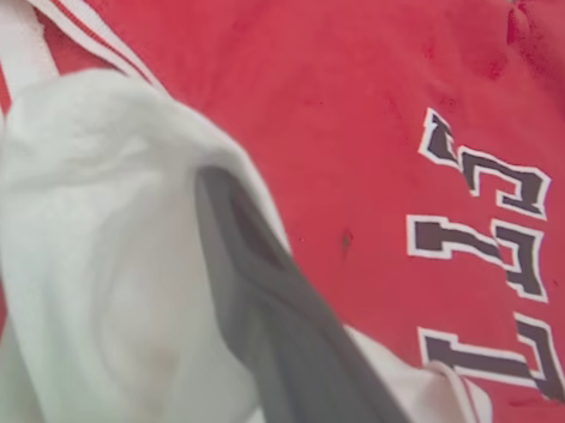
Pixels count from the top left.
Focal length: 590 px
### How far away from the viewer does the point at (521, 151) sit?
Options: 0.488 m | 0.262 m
0.262 m

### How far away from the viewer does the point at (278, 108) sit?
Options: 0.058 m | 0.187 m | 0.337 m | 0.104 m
0.187 m

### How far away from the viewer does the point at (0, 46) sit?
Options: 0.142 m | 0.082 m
0.142 m

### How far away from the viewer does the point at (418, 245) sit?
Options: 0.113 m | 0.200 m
0.200 m

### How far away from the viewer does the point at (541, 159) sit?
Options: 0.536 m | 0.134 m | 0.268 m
0.268 m

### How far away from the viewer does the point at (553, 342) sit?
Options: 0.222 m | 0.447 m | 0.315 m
0.222 m

